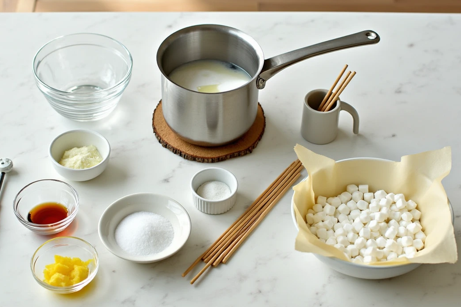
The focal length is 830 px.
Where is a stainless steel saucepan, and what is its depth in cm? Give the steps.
Pixel: (239, 100)
Edge pixels: (163, 103), (371, 31)
Apparent size = sqrt((371 - 163)^2 + (103 - 31)^2) = 220 px
Physical size: about 32.2 cm
Depth = focal length * physical size / apparent size = 830 * 32.2 / 220 = 121.5 cm
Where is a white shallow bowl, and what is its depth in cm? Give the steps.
Pixel: (360, 267)
Edge pixels: (303, 179), (387, 277)
Apparent size = sqrt((387 - 303)^2 + (277 - 179)^2) = 129 px
Physical size: about 16.2 cm
Depth = focal length * physical size / apparent size = 830 * 16.2 / 129 = 104.2 cm
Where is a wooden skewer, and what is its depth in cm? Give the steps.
Pixel: (239, 218)
Edge pixels: (183, 276), (297, 159)
Apparent size = sqrt((297 - 183)^2 + (276 - 159)^2) = 163 px
Physical size: about 22.5 cm
Depth = focal length * physical size / apparent size = 830 * 22.5 / 163 = 114.6 cm
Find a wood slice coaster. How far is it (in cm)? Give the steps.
Pixel: (207, 151)
Edge pixels: (157, 138), (258, 141)
Apparent size = sqrt((258 - 157)^2 + (141 - 138)^2) = 101 px
Physical size: about 15.2 cm
Depth = focal length * physical size / apparent size = 830 * 15.2 / 101 = 124.9 cm
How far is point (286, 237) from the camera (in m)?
1.145
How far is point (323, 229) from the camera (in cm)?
110.2
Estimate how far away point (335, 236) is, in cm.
109.9
